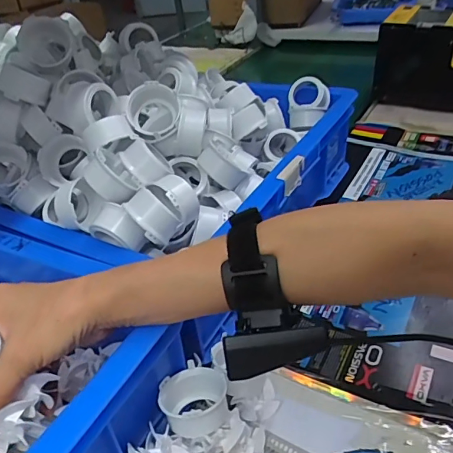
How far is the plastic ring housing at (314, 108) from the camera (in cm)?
63.0
